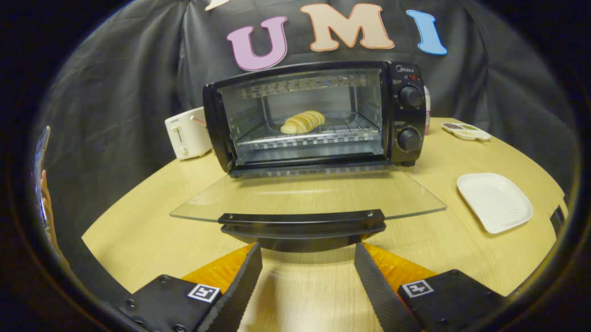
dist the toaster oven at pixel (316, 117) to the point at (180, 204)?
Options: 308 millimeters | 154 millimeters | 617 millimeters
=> 308 millimeters
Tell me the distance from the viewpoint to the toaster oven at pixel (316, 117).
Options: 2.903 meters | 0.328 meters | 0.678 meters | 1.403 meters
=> 0.328 meters
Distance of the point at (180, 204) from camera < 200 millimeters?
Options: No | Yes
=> No
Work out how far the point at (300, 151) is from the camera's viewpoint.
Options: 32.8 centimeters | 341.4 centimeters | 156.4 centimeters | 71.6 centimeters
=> 32.8 centimeters
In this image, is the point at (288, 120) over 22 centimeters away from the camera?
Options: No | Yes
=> Yes
